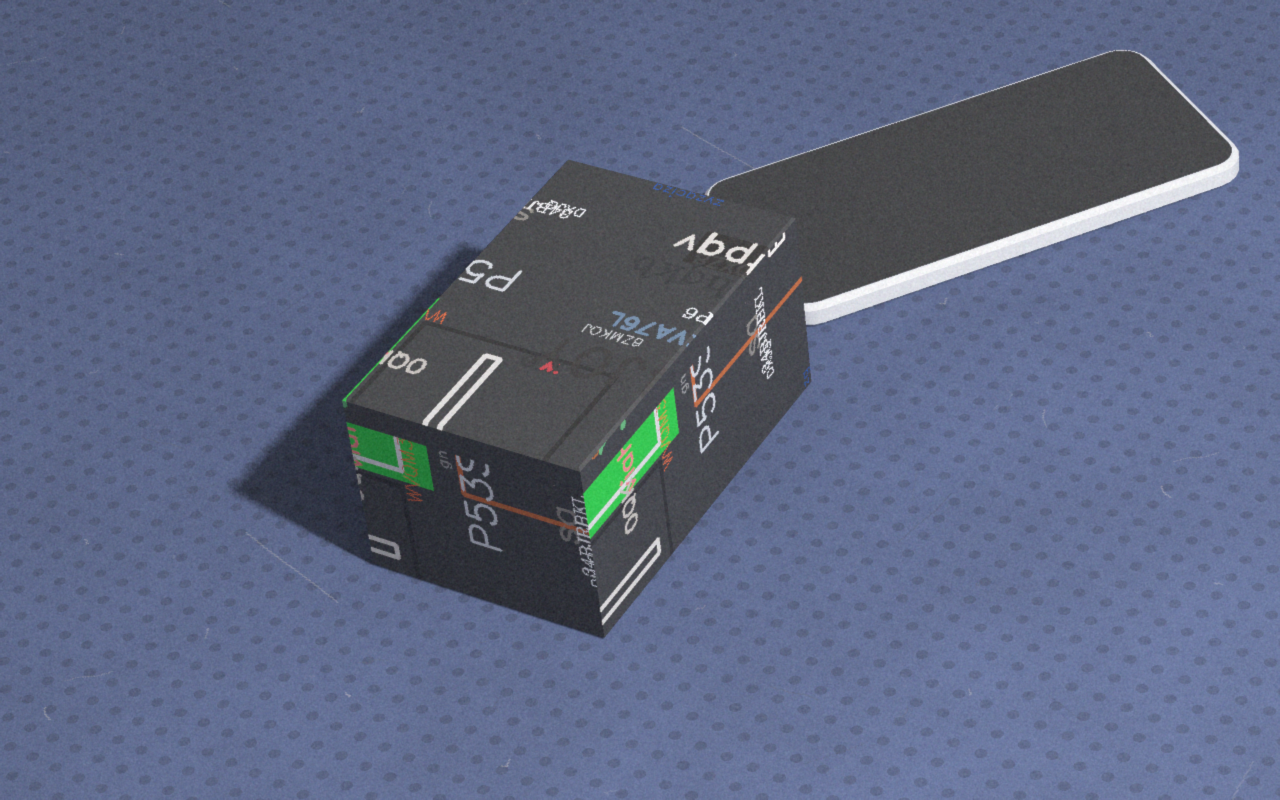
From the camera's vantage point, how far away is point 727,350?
1.067 m

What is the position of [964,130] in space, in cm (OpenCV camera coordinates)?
(10.1, -8.4, 119.8)

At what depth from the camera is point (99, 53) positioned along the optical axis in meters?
1.298

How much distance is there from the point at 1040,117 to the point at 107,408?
30.3 cm

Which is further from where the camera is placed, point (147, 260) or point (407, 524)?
point (147, 260)

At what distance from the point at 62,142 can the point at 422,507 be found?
270 mm

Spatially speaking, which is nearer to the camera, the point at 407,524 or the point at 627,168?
the point at 407,524

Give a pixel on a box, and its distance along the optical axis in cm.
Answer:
(581, 395), 103.1 cm

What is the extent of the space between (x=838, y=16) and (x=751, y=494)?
242mm

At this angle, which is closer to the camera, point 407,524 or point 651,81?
point 407,524

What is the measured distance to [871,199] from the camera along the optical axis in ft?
3.856

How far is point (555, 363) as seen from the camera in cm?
104.3

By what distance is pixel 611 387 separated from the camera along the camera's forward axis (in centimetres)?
103.2

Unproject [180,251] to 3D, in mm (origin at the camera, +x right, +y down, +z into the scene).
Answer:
(-144, -47, 1205)

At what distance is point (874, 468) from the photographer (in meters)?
1.090

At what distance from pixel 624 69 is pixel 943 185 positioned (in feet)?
0.441

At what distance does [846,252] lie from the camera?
3.792ft

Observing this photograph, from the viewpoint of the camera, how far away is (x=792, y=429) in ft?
3.631
